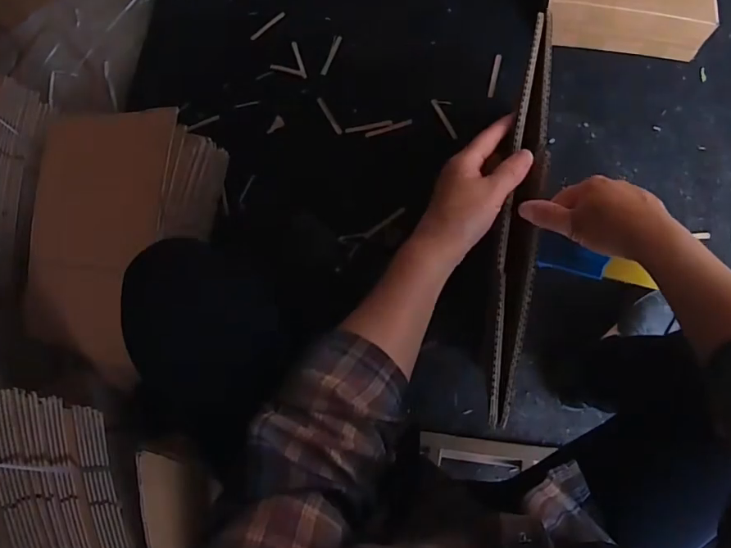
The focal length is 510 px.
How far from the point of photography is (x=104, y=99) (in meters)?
0.891

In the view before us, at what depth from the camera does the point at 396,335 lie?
0.382 m

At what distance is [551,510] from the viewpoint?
13.54 inches

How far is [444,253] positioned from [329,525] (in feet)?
0.730

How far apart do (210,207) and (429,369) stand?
41.9cm

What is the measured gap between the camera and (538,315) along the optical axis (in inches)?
28.58

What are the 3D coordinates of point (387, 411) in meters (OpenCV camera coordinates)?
(0.013, 0.098, 0.353)

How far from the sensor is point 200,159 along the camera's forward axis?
73.4 centimetres

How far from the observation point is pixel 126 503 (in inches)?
25.07

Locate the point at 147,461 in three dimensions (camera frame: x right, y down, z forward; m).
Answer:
(-0.280, 0.232, 0.560)

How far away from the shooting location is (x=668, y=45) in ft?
1.951

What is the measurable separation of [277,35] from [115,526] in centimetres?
81.9

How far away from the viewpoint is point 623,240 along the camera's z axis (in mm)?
326

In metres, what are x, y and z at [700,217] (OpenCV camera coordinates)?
(0.496, -0.075, 0.638)

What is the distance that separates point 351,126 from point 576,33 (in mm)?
374

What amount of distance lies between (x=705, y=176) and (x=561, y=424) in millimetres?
443

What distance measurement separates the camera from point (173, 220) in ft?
2.321
